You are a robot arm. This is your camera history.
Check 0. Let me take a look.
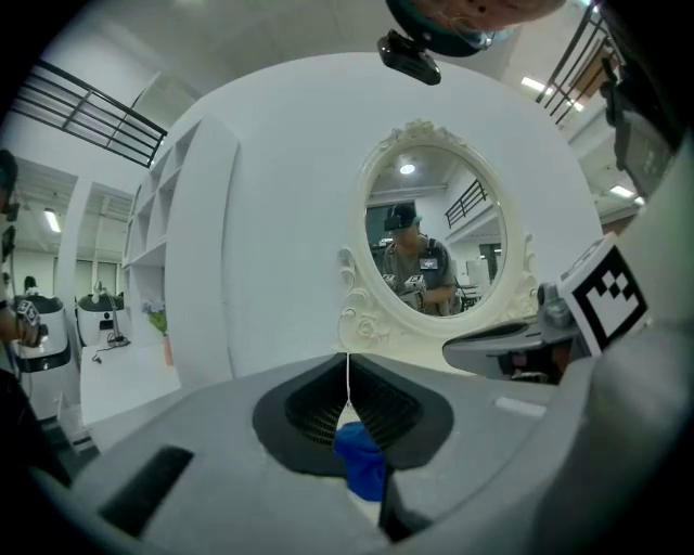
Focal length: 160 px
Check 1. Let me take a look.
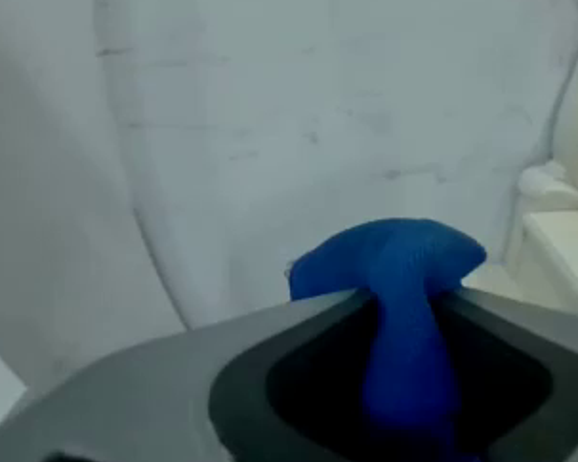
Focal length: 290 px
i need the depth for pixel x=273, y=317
about 0.097 meters

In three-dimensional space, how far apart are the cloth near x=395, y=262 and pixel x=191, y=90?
about 0.324 meters

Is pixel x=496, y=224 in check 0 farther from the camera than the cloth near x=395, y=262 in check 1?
yes

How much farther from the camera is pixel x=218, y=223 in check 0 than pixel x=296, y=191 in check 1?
0.223 meters

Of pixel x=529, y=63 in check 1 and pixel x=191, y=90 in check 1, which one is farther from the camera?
pixel x=191, y=90 in check 1

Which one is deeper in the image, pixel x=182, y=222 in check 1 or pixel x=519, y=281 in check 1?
pixel x=182, y=222 in check 1

